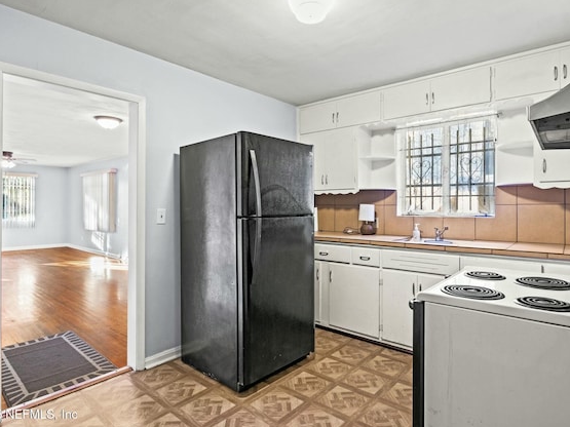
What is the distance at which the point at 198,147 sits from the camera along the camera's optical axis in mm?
2664

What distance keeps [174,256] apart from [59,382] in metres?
1.15

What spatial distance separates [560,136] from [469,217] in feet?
6.21

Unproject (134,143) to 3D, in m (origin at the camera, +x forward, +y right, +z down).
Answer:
(2.68, -1.13, -0.53)

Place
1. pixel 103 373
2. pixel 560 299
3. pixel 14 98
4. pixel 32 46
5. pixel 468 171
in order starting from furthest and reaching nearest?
pixel 14 98 > pixel 468 171 > pixel 103 373 > pixel 32 46 > pixel 560 299

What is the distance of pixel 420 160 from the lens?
3.52 m

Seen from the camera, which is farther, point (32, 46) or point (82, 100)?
point (82, 100)

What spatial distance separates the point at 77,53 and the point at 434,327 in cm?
268

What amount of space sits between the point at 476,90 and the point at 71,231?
10966 mm

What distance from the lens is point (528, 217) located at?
9.38ft

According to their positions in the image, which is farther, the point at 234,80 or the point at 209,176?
the point at 234,80

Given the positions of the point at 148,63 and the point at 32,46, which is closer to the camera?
the point at 32,46

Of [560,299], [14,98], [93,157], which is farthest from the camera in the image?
[93,157]

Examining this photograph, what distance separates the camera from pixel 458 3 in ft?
6.62

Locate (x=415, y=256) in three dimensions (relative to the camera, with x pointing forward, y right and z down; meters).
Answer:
(2.85, 1.07, 0.35)

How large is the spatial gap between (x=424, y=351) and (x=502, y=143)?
2.28 meters

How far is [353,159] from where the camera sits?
3609 millimetres

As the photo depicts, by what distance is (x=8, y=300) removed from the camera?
458 cm

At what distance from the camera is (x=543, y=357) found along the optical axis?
1.18 metres

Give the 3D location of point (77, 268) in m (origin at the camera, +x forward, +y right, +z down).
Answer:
(6.90, -4.00, 1.06)

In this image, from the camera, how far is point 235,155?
7.68 feet

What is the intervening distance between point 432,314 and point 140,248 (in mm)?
2128

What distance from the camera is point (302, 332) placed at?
274 centimetres
